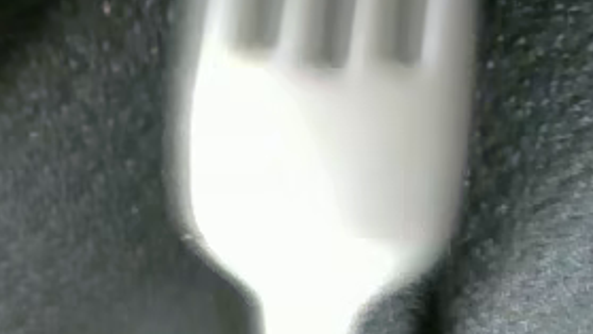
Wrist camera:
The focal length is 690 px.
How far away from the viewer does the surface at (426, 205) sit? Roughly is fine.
0.07 m.
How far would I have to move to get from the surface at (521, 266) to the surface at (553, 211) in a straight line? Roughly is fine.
0.01 m.
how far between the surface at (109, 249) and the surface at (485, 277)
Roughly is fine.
0.05 m.
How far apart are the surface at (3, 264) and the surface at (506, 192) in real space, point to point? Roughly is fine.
0.07 m.
